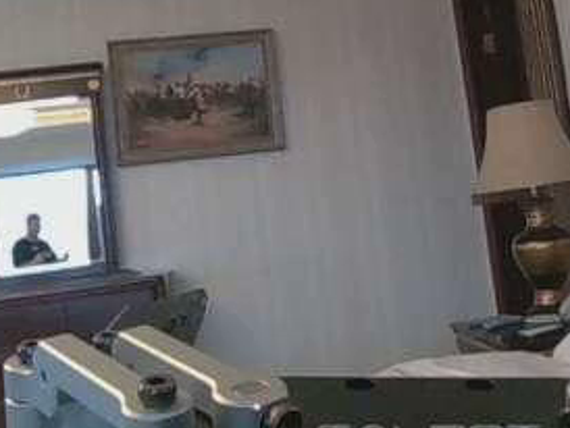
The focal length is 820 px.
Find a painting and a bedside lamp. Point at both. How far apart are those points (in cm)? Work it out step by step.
Painting: at (192, 94), depth: about 392.8 cm
Bedside lamp: at (529, 156), depth: about 267.6 cm
Difference in the image plane: about 138.4 cm
Depth difference = 392.8 - 267.6 = 125.2 cm
Straight-line distance = sqrt(difference in the image plane^2 + depth difference^2) = sqrt(138.4^2 + 125.2^2) = 186.6 cm
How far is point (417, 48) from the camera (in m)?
4.154
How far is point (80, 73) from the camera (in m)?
3.822
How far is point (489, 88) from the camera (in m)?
4.021
